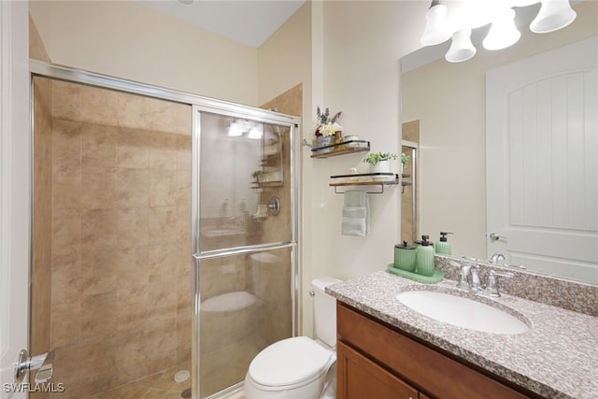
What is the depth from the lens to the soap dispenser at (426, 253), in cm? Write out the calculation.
Edge pixels: (425, 234), (425, 276)
Actual span across the line of sight ≈ 20.4 cm
Apparent span = 276 - 234 = 42 px
Focal length ≈ 250 px
Distance from the camera = focal length * actual span / apparent span = 250 * 20.4 / 42 = 121.4 cm
